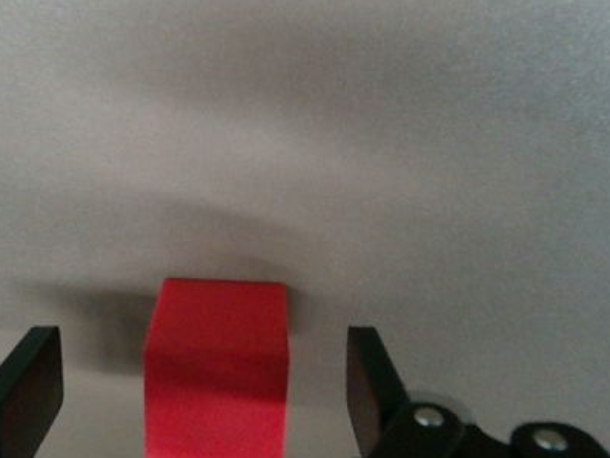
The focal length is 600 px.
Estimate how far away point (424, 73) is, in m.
0.142
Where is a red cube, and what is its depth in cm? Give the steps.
Position in the image: (217, 334)
Edges: (145, 372), (286, 377)
Apparent span = sqrt((286 - 145)^2 + (377 - 372)^2) = 141 px
Physical span: about 3.3 cm
Distance from the camera = focal length * physical span / apparent span = 600 * 3.3 / 141 = 14.0 cm
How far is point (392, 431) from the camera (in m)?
0.106
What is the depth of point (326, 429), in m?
0.170
